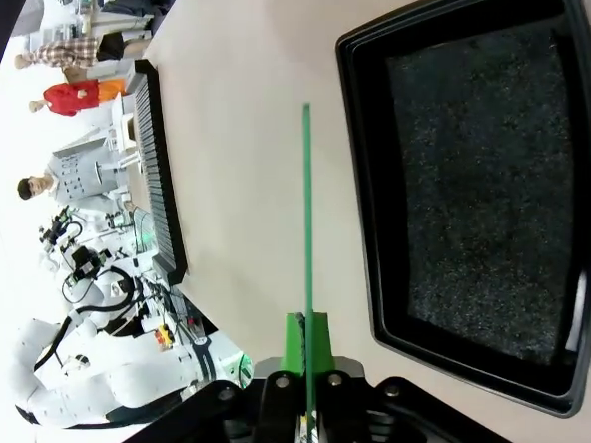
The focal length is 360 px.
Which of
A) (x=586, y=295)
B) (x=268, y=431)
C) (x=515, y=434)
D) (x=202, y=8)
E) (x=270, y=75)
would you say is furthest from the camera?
(x=202, y=8)

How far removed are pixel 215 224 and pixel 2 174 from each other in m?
4.981

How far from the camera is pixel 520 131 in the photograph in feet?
0.434

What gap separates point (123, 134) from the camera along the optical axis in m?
2.049

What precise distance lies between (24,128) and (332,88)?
5.133m

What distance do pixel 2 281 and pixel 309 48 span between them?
221.93 inches

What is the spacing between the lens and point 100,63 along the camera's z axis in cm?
350.8

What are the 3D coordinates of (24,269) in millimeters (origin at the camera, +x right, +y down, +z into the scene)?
(-3892, 652, 4103)

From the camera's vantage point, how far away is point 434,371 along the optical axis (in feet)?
0.718

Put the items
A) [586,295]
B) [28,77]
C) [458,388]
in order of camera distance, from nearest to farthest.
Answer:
[586,295], [458,388], [28,77]

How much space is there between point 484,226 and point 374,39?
4.41 inches

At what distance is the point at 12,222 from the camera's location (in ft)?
12.769

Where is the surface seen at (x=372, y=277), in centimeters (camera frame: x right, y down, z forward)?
(4.6, 3.3, 21.0)

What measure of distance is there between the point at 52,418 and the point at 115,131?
2.006m

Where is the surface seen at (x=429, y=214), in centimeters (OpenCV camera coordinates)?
(7.3, -0.4, 18.7)

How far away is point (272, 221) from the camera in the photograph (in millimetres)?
372

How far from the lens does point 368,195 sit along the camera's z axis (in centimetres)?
20.0

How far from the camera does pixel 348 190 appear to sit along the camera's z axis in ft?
0.856

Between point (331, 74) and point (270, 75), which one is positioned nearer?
point (331, 74)

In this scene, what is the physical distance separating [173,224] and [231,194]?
1.021ft

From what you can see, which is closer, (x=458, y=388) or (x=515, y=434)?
(x=515, y=434)

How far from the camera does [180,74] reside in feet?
1.765
